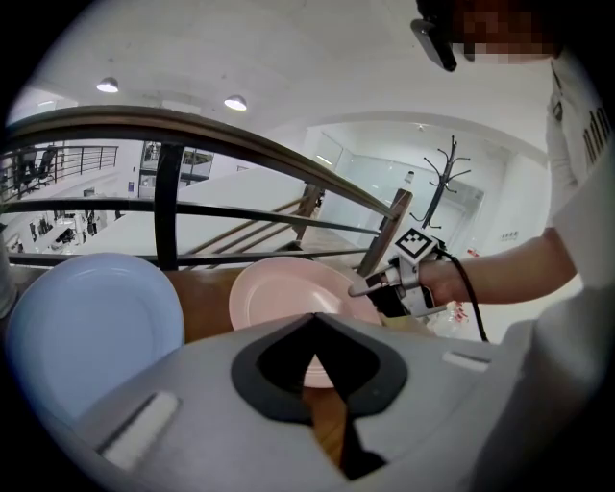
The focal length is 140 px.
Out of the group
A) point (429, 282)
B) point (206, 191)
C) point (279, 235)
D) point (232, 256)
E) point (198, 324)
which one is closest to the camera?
point (198, 324)

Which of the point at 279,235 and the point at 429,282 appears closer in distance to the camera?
the point at 429,282

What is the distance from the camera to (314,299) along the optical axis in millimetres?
273

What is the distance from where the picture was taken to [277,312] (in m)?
0.210

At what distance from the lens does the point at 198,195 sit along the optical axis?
4.634 feet

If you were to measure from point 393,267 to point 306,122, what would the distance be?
3202 millimetres

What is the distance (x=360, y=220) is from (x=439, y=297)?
3568 mm

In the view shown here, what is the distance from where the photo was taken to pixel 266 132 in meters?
3.310

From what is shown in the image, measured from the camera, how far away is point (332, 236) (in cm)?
355.1

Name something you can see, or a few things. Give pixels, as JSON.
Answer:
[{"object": "dark metal railing", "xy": [169, 183]}]

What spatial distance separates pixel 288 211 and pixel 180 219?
1.509m

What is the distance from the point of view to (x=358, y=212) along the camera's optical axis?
11.541 feet

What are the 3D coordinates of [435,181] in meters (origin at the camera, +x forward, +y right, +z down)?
(2.267, 2.619, -1.288)

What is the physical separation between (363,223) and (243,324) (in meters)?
3.661

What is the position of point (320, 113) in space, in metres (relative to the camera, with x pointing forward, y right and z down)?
(1.965, 0.201, -2.211)

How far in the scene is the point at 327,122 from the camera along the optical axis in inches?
81.48

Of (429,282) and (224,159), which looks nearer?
(429,282)

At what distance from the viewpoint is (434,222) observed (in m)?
4.112
